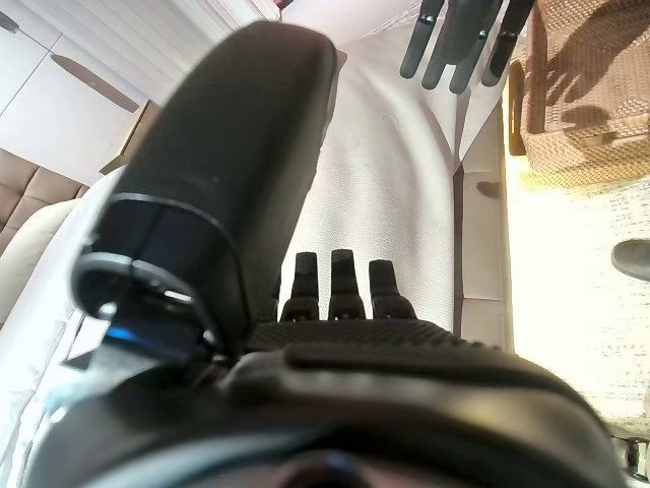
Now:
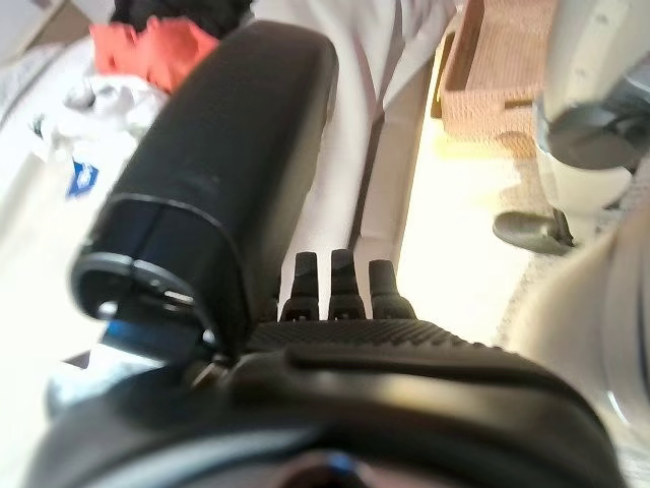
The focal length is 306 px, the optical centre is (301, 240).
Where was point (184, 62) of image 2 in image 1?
hidden
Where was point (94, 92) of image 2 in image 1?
hidden
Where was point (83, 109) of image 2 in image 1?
hidden
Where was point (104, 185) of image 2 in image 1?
hidden
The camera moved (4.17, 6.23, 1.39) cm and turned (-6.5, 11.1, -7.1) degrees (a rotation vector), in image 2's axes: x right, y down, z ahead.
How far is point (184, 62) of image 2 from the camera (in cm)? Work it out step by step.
Match in image 1: hidden, so can't triangulate
Depth by eye ≈ 41.7 cm
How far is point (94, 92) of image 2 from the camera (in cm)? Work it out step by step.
Match in image 1: hidden, so can't triangulate
Depth by eye ≈ 37.4 cm
